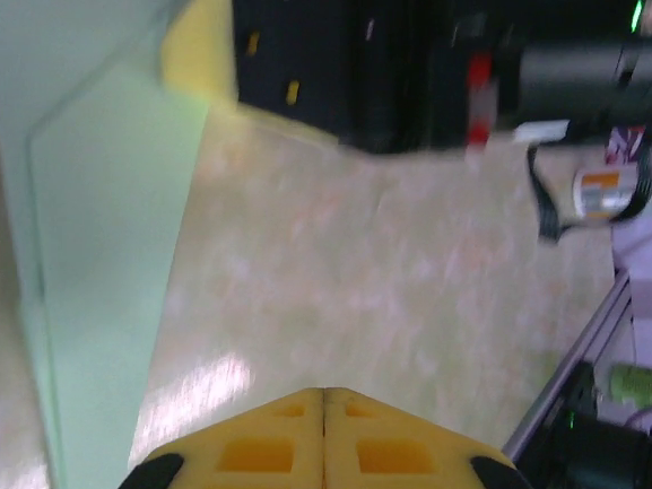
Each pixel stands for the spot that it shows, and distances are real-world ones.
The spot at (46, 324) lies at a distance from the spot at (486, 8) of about 5 inches.
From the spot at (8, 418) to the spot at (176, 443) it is 3 inches.
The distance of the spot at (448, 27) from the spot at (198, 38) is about 3 inches.
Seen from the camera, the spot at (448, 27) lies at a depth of 4 inches.
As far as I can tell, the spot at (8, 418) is 5 inches from the camera.
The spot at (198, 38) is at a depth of 5 inches.
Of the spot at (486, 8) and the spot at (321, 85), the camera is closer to the spot at (486, 8).
